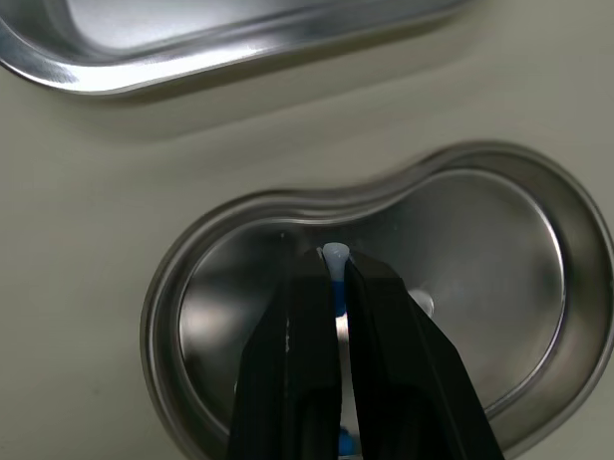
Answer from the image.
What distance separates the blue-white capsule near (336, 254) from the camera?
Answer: I'd estimate 0.097 m.
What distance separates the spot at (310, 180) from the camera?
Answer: I'd estimate 0.151 m.
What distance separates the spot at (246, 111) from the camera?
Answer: I'd estimate 0.148 m.
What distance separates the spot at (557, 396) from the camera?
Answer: I'd estimate 0.150 m.
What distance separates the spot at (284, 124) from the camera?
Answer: I'd estimate 0.151 m.
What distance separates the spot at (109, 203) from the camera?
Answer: I'd estimate 0.140 m.
